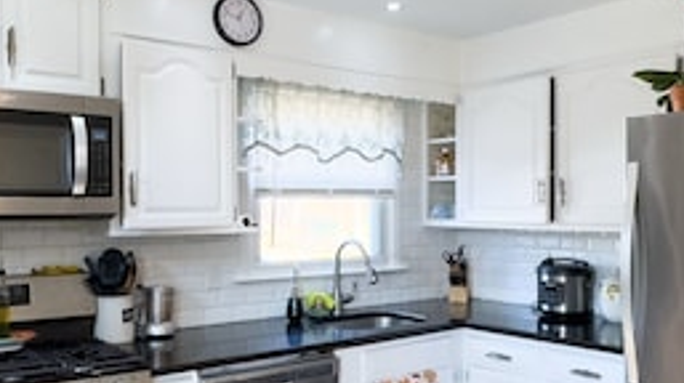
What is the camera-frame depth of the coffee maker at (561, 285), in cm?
333.6
